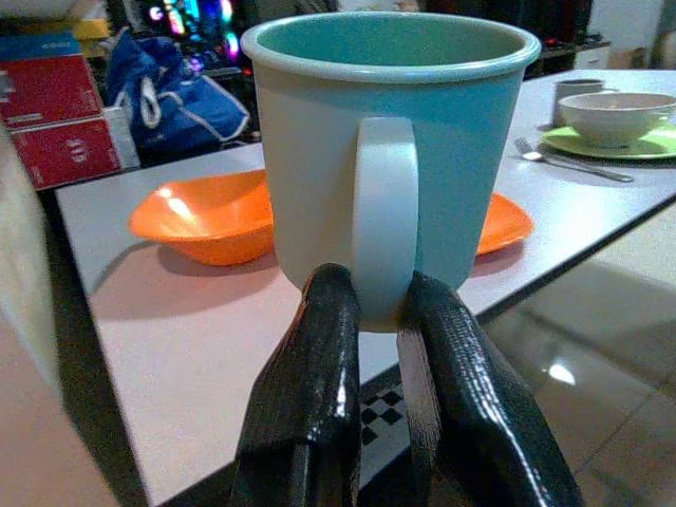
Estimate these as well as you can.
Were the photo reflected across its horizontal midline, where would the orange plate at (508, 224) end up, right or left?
right

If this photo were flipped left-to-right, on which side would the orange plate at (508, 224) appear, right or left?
left

